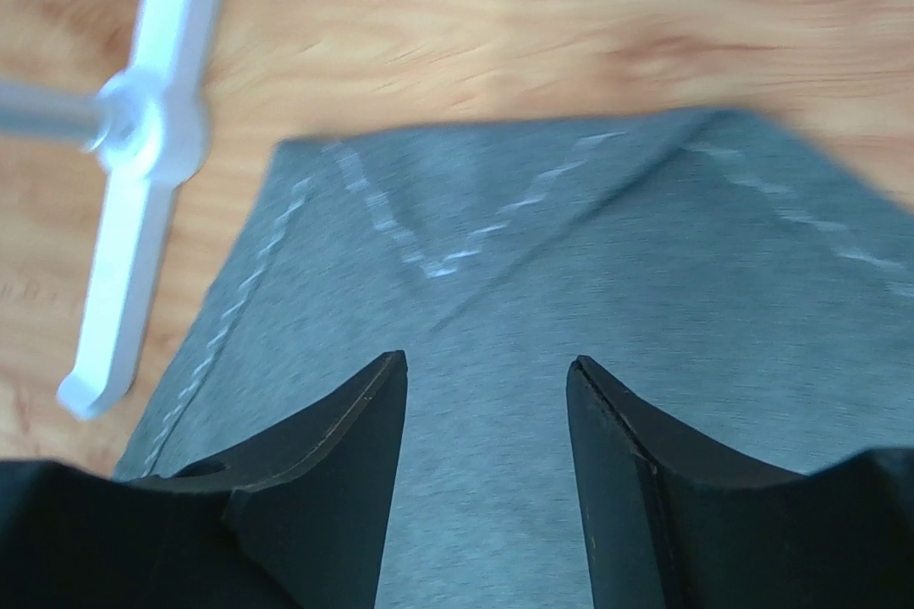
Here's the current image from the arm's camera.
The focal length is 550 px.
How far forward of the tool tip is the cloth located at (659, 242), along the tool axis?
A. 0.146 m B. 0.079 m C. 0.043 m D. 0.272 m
B.

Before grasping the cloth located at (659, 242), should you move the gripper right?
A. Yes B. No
A.

